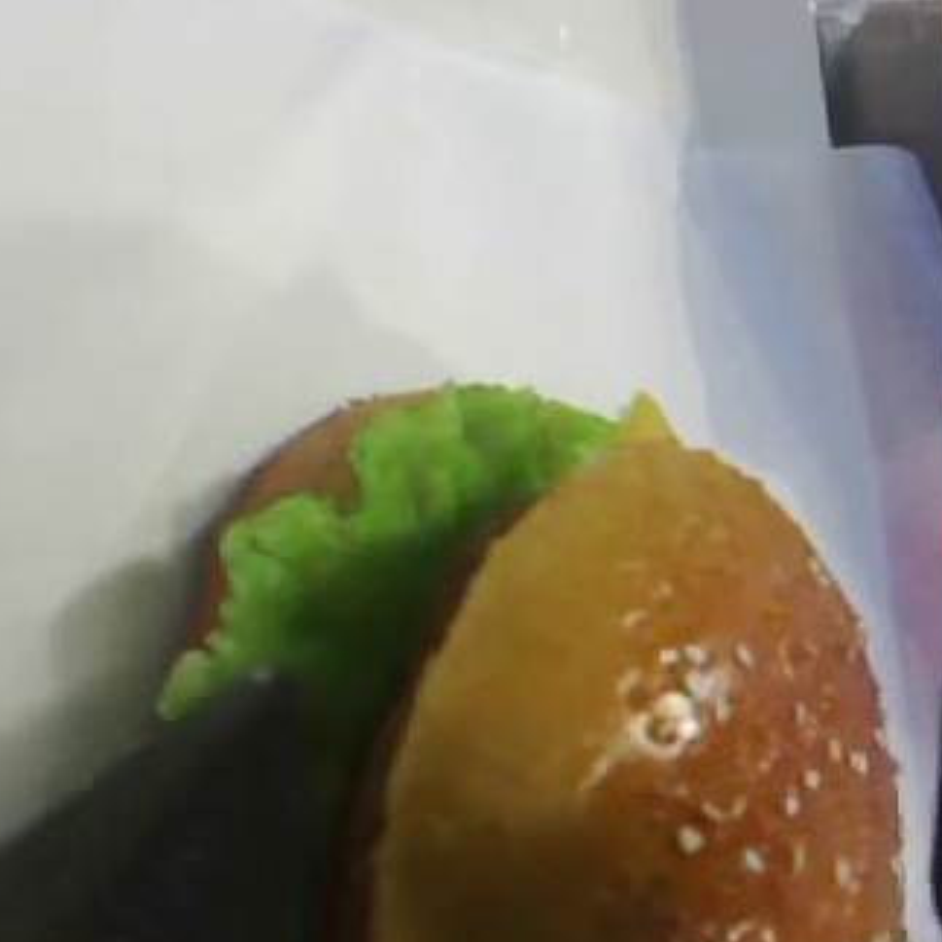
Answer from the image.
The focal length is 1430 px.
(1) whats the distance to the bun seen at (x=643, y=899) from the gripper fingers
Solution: 8 mm
